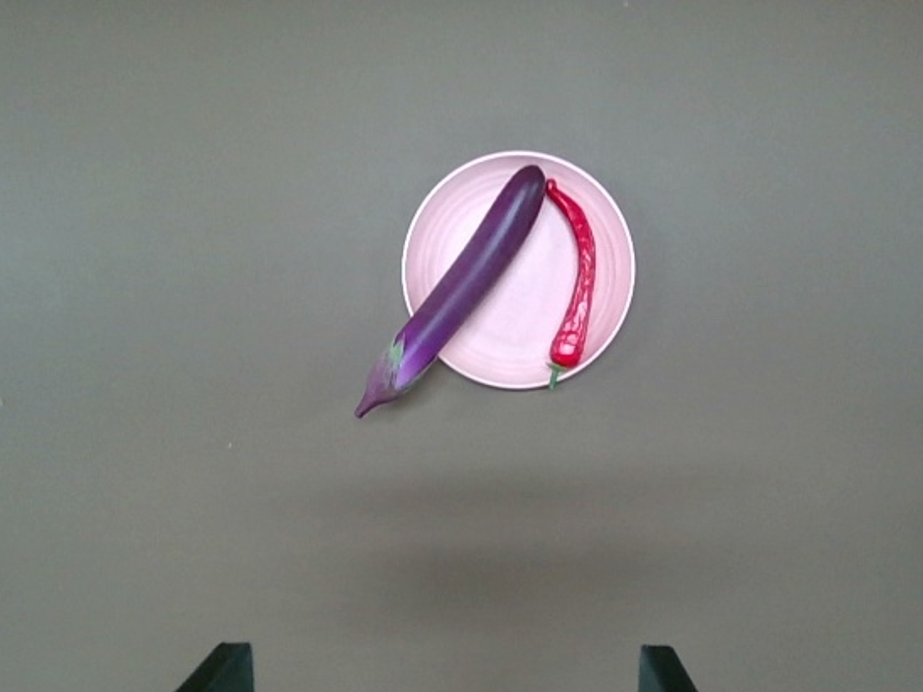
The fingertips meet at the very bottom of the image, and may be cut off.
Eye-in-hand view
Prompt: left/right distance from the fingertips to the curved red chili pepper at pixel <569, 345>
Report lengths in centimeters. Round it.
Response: Best guess: 8 cm right.

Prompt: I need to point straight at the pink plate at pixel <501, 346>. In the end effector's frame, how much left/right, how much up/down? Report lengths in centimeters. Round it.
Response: Go 2 cm right and 8 cm up.

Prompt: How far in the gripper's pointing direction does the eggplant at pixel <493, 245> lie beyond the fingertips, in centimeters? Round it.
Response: I'd say 39 cm.

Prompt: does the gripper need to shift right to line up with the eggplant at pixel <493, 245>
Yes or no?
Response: Yes.

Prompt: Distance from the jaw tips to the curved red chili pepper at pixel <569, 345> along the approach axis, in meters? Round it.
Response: Close to 0.40 m.

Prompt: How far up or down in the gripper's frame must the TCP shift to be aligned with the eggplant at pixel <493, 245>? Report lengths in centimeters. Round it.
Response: It's 17 cm up in the gripper's frame.

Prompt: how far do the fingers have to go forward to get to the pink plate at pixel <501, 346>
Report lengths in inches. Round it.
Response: Something like 17 in.

